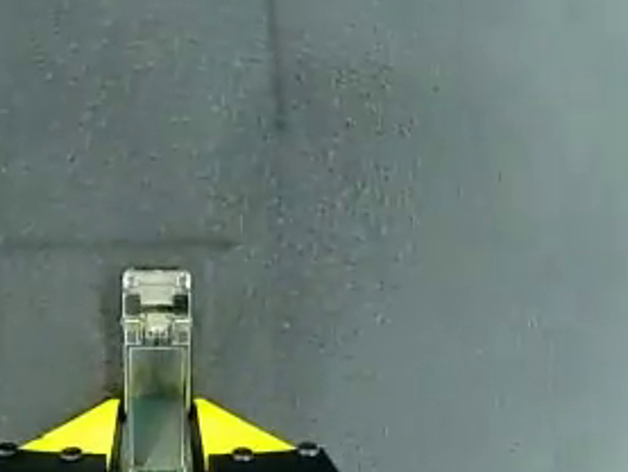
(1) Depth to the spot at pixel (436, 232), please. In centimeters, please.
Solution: The spot at pixel (436, 232) sits about 12cm away.
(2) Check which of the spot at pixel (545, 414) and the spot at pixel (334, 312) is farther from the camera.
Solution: The more distant is the spot at pixel (545, 414).
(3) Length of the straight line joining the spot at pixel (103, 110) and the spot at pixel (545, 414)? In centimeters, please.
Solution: My estimate is 16cm.
